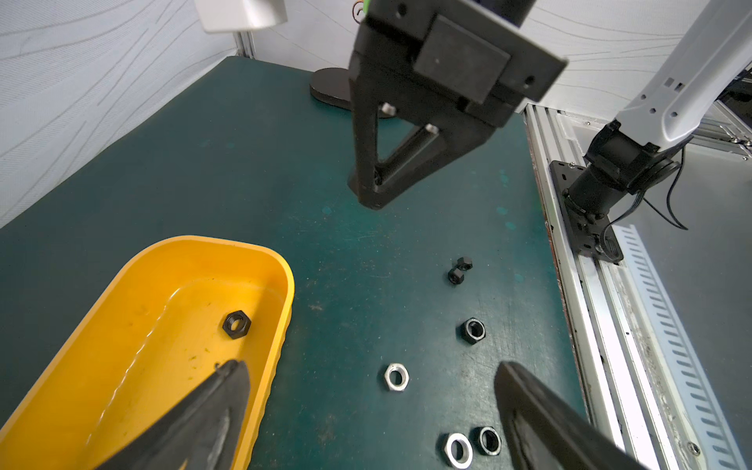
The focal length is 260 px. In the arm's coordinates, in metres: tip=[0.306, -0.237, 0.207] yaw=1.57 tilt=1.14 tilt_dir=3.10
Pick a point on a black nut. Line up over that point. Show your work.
Black nut: pixel (239, 320)
Going straight down, the gripper lands at: (354, 421)
Offset right in the image ~ -0.130 m
Offset up in the image ~ 0.086 m
Image right, in the arm's axes = (cos(yaw), sin(yaw)) = (cos(1.57), sin(1.57)) = (0.001, 1.000)
Image up, in the arm's axes = (-sin(yaw), cos(yaw)) = (-1.000, 0.001)
Move = offset right * image right + offset up * image up = -0.130 * (0.001, 1.000) + 0.086 * (-1.000, 0.001) = (-0.086, -0.130) m
Target = tip + move = (0.306, -0.237) + (-0.086, -0.130) = (0.220, -0.367) m
Distance to move = sqrt((-0.086)**2 + (-0.130)**2) = 0.156 m
Lined up already (within 0.02 m)? 0.156 >= 0.02, so no
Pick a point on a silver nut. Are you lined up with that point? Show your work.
Silver nut: pixel (395, 367)
Going straight down, the gripper lands at: (354, 421)
Offset right in the image ~ 0.040 m
Offset up in the image ~ 0.042 m
Image right, in the arm's axes = (cos(yaw), sin(yaw)) = (cos(1.57), sin(1.57)) = (0.001, 1.000)
Image up, in the arm's axes = (-sin(yaw), cos(yaw)) = (-1.000, 0.001)
Move = offset right * image right + offset up * image up = 0.040 * (0.001, 1.000) + 0.042 * (-1.000, 0.001) = (-0.042, 0.040) m
Target = tip + move = (0.306, -0.237) + (-0.042, 0.040) = (0.264, -0.197) m
Distance to move = sqrt((-0.042)**2 + 0.040**2) = 0.058 m
Lined up (within 0.02 m)? 0.058 >= 0.02, so no
